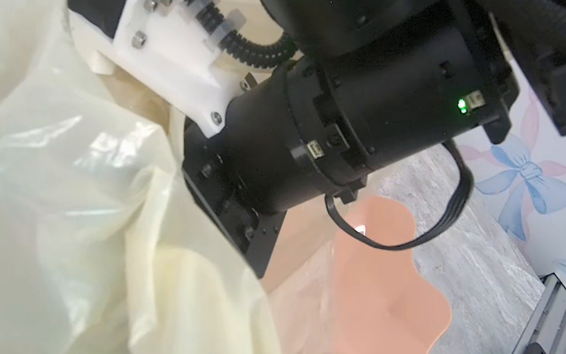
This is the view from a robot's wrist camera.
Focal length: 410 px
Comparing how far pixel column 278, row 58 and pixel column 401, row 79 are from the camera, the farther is pixel column 278, row 58.
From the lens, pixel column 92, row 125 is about 7.9 centimeters away.
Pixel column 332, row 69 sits 14.5 centimeters from the camera.
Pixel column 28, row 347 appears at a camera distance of 7.4 centimeters.
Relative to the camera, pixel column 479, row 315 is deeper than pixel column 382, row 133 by 40.7 centimeters.
